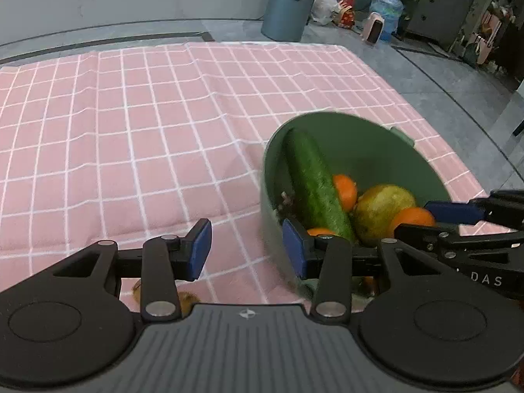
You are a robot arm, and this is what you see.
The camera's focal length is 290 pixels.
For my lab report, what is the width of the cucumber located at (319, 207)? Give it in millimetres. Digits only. 35
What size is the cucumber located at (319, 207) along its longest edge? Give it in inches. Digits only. 3.6
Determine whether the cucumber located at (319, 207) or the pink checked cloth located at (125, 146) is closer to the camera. cucumber
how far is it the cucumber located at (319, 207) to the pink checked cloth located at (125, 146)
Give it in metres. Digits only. 0.215
